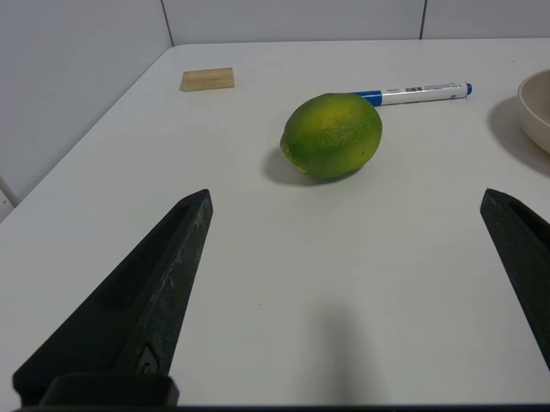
**need width of the lime near [332, 135]
I need it in cm. Round it.**
about 8 centimetres

**Where along the depth axis is the lime near [332, 135], counting from the camera? I need it in cm. Round it.**
about 29 centimetres

